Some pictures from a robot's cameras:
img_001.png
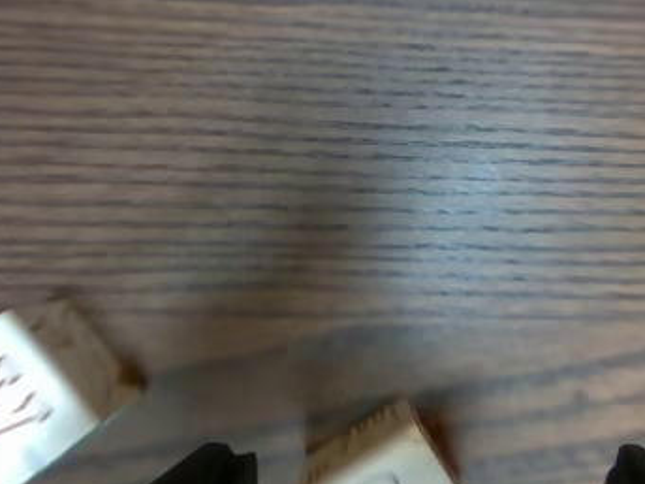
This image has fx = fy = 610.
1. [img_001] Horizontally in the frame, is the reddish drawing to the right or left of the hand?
left
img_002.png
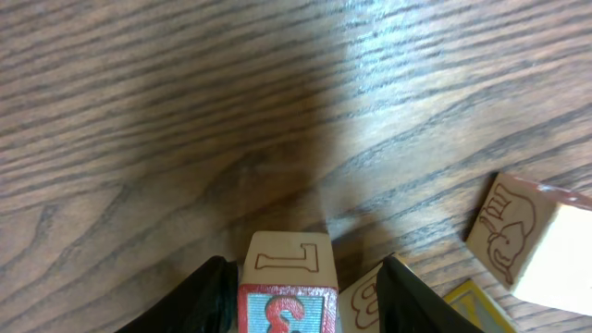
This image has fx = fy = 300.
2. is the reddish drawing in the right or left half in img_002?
right
